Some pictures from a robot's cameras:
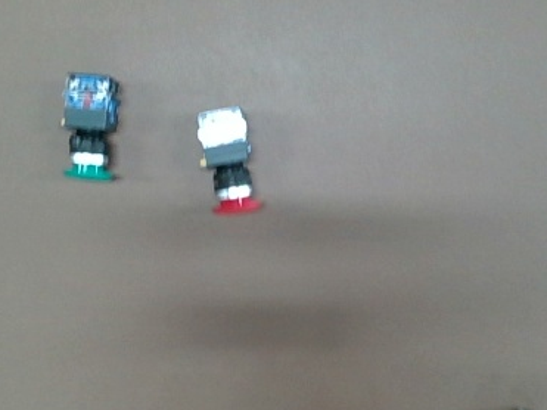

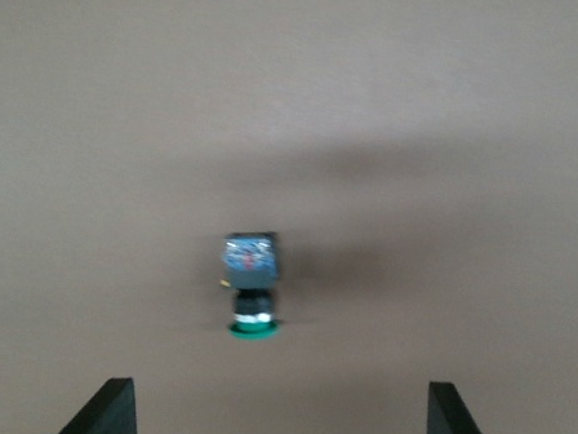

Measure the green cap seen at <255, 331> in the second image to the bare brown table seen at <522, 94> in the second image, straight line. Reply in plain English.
The distance is about 26.7 centimetres.
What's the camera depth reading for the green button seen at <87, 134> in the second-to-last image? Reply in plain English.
Roughly 43.5 centimetres from the viewpoint.
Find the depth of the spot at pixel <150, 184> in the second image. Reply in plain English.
The depth is 40.0 centimetres.
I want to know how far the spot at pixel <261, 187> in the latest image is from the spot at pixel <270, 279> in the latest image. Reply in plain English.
I get 7.1 centimetres.
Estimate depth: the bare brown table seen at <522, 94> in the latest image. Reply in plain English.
Estimated at 35.6 centimetres.
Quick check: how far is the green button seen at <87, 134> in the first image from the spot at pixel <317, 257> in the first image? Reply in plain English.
Estimated: 20.5 centimetres.
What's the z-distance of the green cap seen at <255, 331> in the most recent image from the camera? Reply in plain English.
38.2 centimetres from the camera.
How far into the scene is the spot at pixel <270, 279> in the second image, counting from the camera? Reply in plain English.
Maybe 37.6 centimetres.
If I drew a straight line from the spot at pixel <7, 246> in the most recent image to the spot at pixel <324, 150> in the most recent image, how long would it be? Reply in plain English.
Close to 27.3 centimetres.
